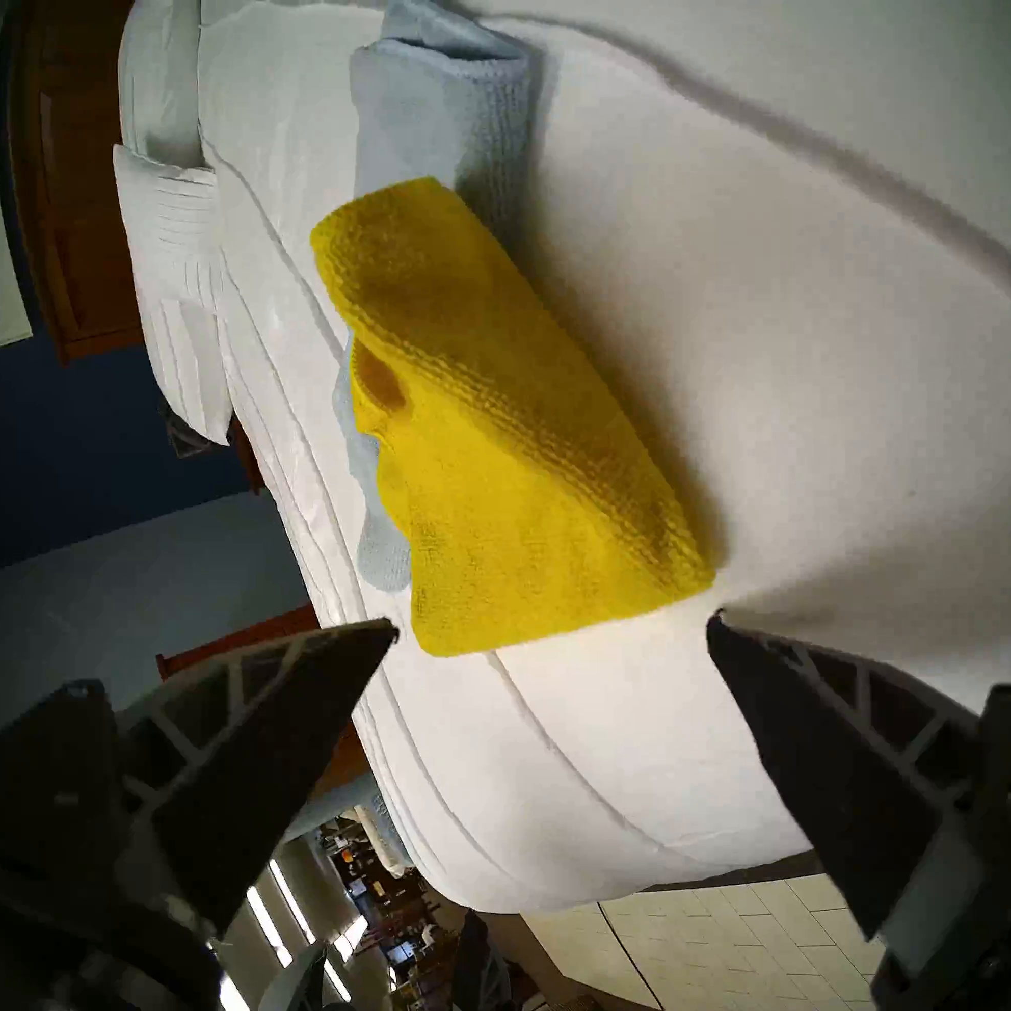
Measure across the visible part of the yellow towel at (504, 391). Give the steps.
Real size ≈ 12.6 cm
Endpoints: (448, 189), (571, 630)
Size in pixels = √((571 − 448)² + (630 − 189)²) = 458 px
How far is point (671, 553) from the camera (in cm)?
11.5
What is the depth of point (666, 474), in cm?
12.4
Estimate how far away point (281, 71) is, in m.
0.341
